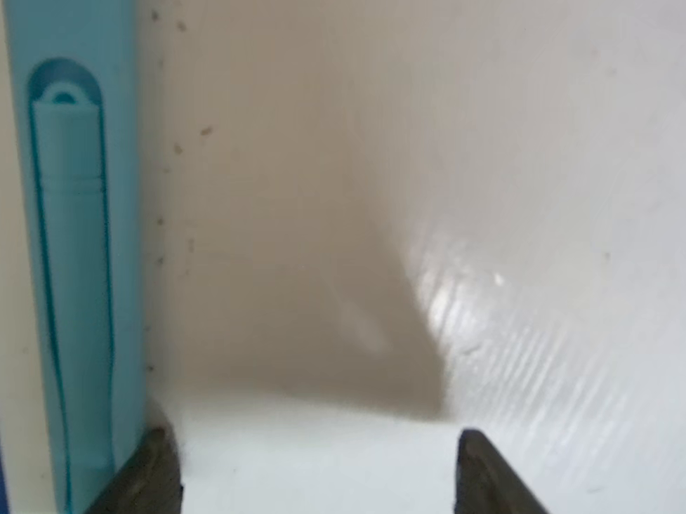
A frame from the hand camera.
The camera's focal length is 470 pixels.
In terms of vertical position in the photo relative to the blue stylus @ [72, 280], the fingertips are further down.
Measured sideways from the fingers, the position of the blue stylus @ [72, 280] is 4.1 cm to the left.
